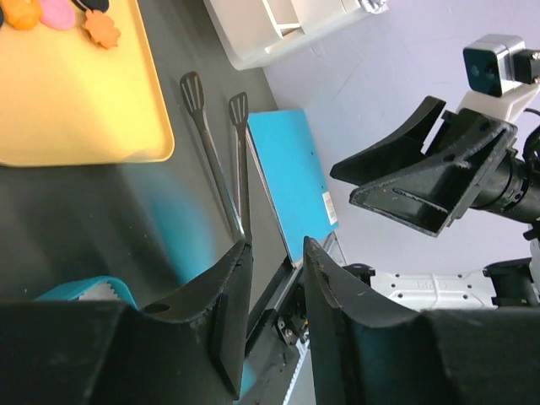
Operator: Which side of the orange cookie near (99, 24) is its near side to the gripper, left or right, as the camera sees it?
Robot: right
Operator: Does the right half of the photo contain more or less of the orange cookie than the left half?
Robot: less
